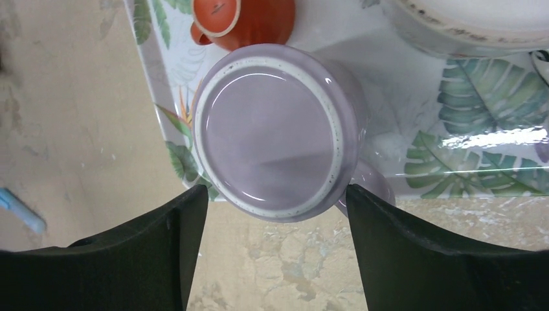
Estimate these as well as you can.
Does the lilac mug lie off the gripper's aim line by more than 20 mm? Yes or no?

yes

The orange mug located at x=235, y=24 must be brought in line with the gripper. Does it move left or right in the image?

right

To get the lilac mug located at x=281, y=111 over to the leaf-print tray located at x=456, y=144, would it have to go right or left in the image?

right

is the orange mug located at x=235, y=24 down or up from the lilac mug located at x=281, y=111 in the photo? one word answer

up

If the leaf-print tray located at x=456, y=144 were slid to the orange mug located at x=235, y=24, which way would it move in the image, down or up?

up

